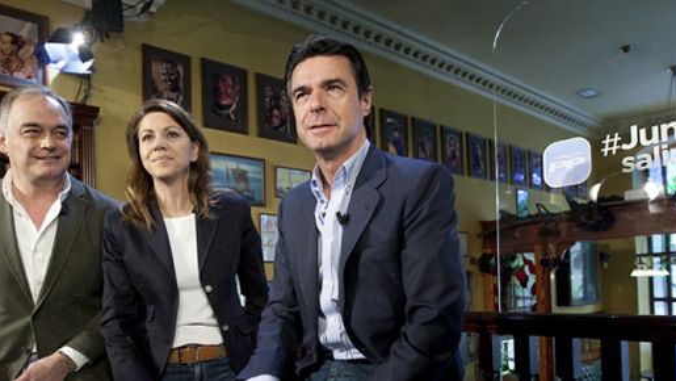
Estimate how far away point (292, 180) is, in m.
5.945
